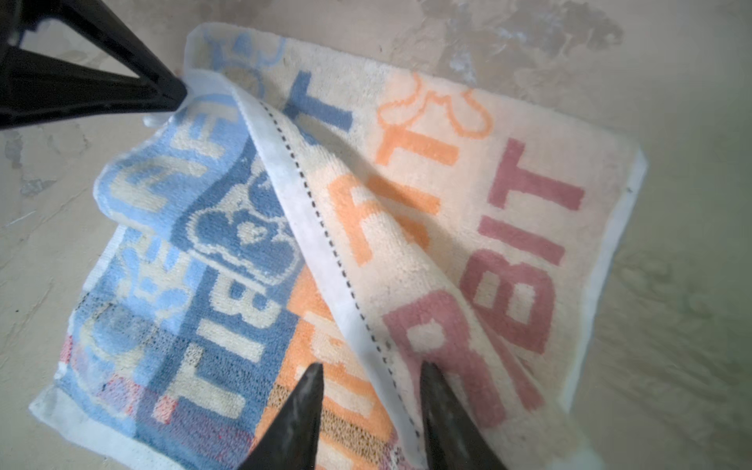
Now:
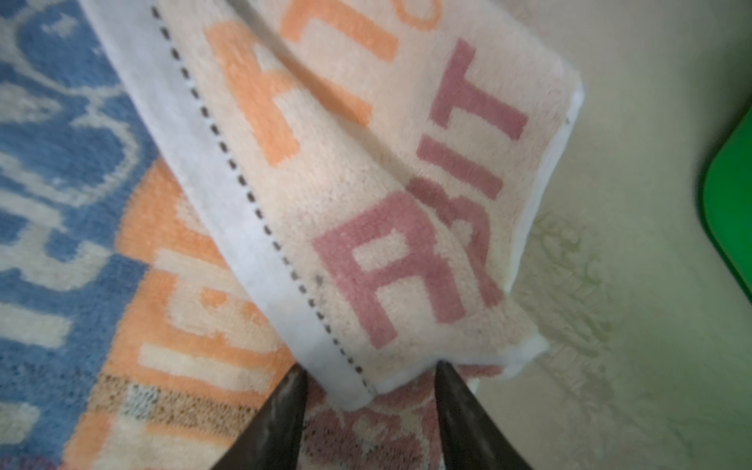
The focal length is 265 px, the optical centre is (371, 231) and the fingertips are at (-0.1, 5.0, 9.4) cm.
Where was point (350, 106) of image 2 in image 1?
[422, 202]
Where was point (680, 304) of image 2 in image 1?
out of view
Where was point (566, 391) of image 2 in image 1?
[684, 438]
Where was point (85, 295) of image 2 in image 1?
[271, 332]
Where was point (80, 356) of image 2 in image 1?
[266, 369]
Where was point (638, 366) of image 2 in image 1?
out of view
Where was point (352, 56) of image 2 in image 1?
[423, 167]
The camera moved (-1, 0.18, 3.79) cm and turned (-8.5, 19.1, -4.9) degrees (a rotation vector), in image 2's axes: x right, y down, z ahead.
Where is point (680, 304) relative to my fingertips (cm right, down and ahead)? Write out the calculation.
Match in image 1: out of view, so can't triangulate
Estimated depth ≈ 14.4 cm
Right of the camera ≈ 16.8 cm
Down from the camera ≈ 3.8 cm
From the fingertips = (right, down, depth) - fingertips = (16.8, 3.8, 14.4) - (-0.1, 5.0, 9.4) = (16.9, -1.2, 5.0) cm
If I closed now, would that point be between the fingertips? no
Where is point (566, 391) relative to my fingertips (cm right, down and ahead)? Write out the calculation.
Match in image 1: (684, 438)
Lens distortion: small
With the camera's turn undone = (684, 438) rotated by (8.5, -19.1, 4.9) degrees = (502, 357)
Parallax in x = 502 - 566 = -64 px
Pixels from centre = 502 - 371 = 131 px
Depth = (focal length · move right - pixels from centre · move ahead) / parallax = (265 · (-1) - 131 · 3.79) / (-64) = (-265 - 496.49) / (-64) = -761.49 / (-64) = 11.9 cm
Right of the camera ≈ 8.8 cm
Down from the camera ≈ 6.7 cm
From the fingertips = (right, down, depth) - fingertips = (8.8, 6.7, 11.9) - (-0.1, 5.0, 9.4) = (8.9, 1.7, 2.5) cm
If I closed now, would that point be between the fingertips? no
